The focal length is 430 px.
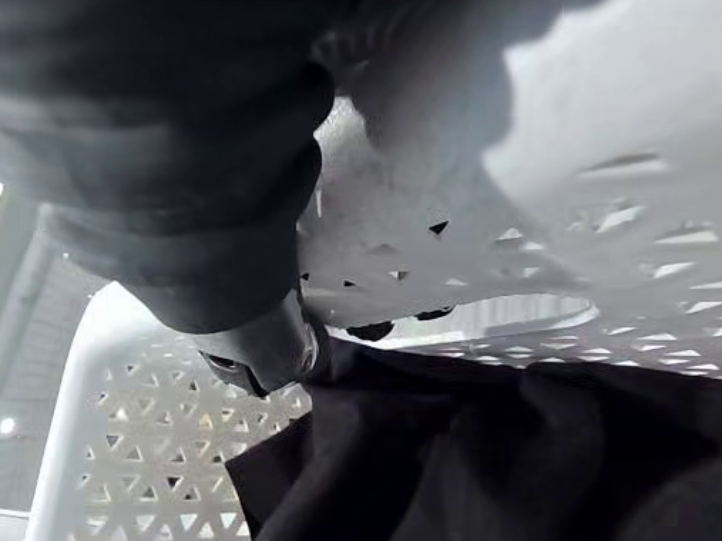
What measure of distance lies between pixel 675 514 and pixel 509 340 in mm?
78

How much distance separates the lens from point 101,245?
5.5 cm

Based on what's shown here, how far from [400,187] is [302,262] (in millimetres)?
30

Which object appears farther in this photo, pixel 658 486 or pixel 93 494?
pixel 93 494

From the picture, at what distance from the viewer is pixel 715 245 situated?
67 millimetres

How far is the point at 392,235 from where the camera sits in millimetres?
77

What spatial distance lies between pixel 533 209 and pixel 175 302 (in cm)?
5.4

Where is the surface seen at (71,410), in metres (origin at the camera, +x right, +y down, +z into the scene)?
(-0.114, 0.056, 0.171)

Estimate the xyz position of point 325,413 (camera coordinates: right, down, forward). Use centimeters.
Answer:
(-1.1, 4.4, 13.2)

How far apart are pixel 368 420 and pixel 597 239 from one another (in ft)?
0.287

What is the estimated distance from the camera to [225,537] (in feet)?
0.642

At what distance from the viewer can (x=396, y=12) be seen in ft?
0.163

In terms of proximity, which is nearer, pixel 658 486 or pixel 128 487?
pixel 658 486

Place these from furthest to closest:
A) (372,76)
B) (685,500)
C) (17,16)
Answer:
1. (685,500)
2. (372,76)
3. (17,16)

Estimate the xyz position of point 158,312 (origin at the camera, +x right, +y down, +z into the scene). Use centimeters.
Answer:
(-3.2, 0.7, 6.8)

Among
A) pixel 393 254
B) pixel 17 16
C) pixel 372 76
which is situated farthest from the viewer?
pixel 393 254

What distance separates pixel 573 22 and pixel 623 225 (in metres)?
0.034

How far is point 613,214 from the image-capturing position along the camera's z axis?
62 mm

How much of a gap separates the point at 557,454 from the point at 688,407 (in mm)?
48

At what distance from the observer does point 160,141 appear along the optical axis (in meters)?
0.045

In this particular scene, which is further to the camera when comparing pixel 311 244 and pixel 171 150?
pixel 311 244

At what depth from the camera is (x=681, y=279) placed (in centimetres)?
7.8

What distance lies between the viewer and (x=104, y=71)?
0.040 metres
